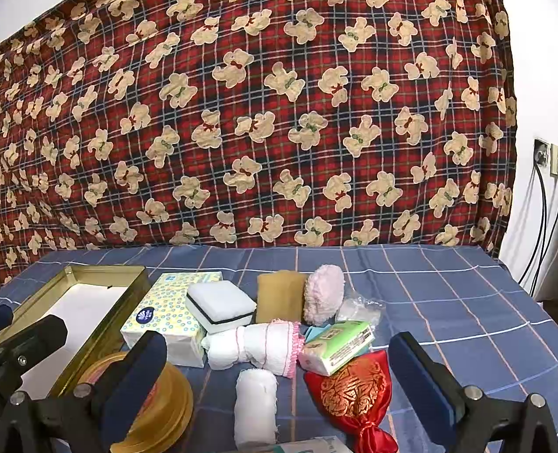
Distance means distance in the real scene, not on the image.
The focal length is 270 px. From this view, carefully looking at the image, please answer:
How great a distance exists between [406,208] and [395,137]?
0.484 feet

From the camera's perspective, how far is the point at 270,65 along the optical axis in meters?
0.42

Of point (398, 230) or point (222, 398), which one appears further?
point (398, 230)

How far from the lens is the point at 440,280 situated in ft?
1.30

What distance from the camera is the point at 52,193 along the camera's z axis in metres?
0.50

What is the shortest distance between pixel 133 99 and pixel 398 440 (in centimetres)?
64.2

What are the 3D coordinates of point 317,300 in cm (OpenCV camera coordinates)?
(4.3, 8.1, 28.7)

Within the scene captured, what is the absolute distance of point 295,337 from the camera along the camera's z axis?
23.8 cm

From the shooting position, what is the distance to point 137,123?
450 millimetres

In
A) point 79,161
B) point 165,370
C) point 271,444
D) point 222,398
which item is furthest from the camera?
point 79,161

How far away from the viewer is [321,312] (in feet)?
0.95

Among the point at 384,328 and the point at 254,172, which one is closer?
the point at 384,328

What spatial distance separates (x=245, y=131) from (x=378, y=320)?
1.244 ft

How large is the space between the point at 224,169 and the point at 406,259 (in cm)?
38.6

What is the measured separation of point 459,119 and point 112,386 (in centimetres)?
63.7

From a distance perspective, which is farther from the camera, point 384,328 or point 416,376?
point 384,328

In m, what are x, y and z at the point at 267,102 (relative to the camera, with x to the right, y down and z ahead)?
(-0.020, -0.225, 0.451)

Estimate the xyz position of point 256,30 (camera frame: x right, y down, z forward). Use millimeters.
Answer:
(-38, -351, 386)

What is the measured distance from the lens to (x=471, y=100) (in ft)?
1.38

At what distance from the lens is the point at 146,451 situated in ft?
0.40

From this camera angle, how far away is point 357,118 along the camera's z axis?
46.6 cm

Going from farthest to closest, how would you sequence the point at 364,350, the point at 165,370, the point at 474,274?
the point at 474,274 → the point at 364,350 → the point at 165,370

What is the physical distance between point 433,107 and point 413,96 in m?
0.04
